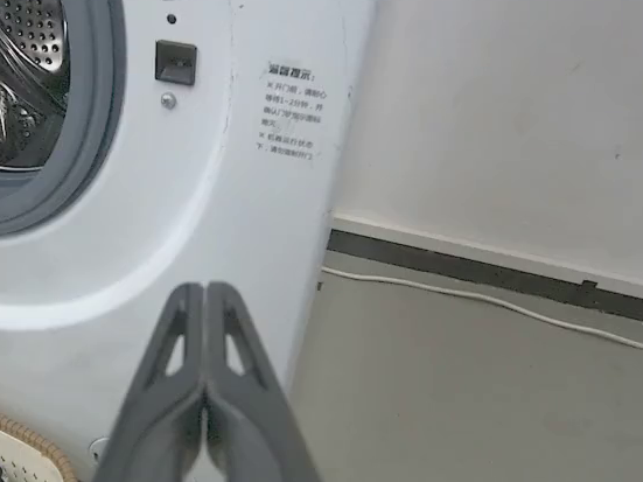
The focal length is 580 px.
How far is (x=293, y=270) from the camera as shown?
367mm

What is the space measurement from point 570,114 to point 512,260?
211 millimetres

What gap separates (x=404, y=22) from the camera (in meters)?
0.783

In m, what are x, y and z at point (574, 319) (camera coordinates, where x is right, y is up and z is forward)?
(0.361, -0.117, 0.928)

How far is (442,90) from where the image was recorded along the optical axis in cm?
82.0

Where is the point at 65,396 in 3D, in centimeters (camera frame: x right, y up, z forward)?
(-22.4, -13.5, 47.4)

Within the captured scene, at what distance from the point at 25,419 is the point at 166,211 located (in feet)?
0.960

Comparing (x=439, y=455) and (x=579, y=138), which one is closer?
(x=439, y=455)

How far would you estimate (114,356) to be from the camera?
436 mm

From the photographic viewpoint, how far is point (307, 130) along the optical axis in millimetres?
321

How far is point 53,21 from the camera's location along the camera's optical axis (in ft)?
1.346

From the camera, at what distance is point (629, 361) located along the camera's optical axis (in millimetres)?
906

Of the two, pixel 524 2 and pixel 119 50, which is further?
pixel 524 2

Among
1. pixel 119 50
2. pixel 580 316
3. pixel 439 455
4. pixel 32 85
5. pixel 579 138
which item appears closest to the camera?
pixel 119 50

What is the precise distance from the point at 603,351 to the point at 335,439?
1.427 feet

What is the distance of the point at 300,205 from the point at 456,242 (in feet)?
2.021

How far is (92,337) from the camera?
1.410 feet

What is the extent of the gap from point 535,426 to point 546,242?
0.264 metres

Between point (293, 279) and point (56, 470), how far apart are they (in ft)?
0.939

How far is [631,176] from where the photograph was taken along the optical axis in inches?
33.17

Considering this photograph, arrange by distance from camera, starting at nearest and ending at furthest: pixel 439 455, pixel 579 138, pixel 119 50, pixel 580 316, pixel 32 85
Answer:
pixel 119 50 < pixel 32 85 < pixel 439 455 < pixel 579 138 < pixel 580 316

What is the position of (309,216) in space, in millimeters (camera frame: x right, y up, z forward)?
(-7, 15, 347)

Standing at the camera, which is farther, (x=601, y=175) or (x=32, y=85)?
(x=601, y=175)
